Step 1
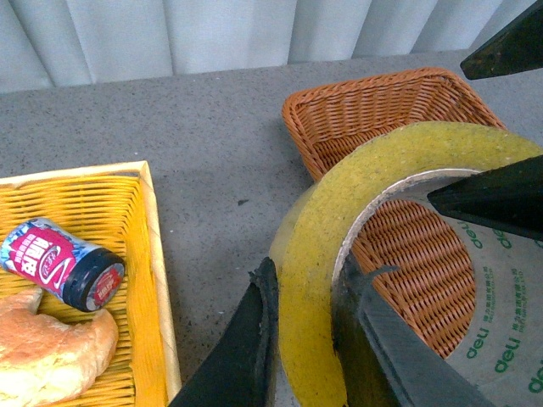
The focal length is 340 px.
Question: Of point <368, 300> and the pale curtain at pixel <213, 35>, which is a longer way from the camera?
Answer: Looks like the pale curtain at pixel <213, 35>.

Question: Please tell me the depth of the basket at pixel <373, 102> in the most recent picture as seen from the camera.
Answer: Maybe 41.0 centimeters.

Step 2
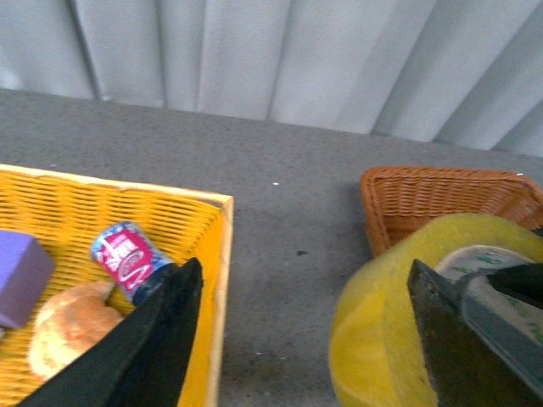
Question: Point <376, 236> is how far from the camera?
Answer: Around 34.3 centimeters.

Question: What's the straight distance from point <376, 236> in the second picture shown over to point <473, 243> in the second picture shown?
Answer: My estimate is 19.1 centimeters.

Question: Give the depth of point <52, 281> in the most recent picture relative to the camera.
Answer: Maybe 30.6 centimeters.

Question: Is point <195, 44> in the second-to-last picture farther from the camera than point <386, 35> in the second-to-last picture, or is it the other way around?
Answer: Point <386, 35> in the second-to-last picture is more distant.

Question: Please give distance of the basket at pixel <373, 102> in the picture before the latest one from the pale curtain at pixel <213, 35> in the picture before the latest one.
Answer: Somewhere around 22.2 centimeters.

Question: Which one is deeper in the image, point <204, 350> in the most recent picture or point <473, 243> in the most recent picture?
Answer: Point <204, 350> in the most recent picture is further away.

